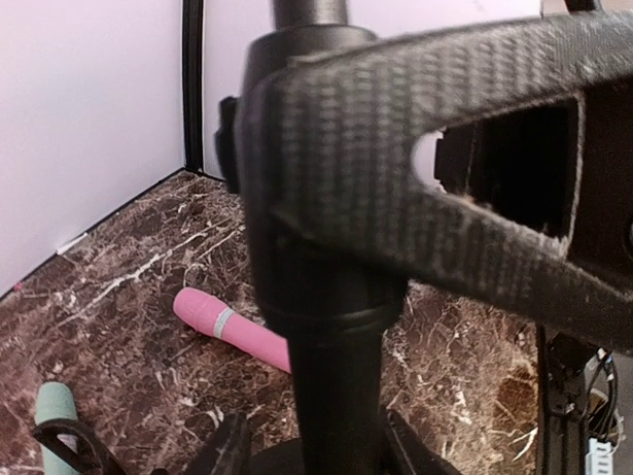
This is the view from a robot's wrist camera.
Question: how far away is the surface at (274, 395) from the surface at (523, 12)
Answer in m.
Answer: 0.599

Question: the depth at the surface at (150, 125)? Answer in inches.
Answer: 23.6

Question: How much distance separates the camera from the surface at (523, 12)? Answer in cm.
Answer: 38.0

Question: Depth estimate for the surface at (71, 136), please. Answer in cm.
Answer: 44.0

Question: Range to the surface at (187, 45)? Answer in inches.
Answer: 23.2

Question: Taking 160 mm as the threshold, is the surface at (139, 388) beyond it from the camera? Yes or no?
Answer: Yes

